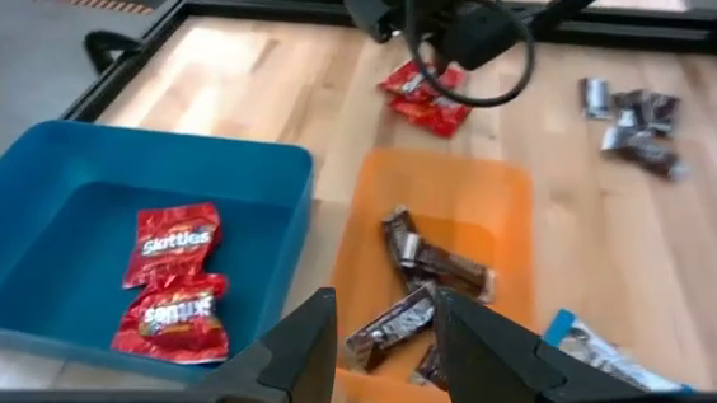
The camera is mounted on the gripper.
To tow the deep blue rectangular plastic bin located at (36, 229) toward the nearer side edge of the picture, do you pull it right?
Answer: no
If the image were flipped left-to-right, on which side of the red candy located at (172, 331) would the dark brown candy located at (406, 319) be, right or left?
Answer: left
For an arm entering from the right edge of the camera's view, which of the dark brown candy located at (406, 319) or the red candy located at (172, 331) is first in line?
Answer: the dark brown candy
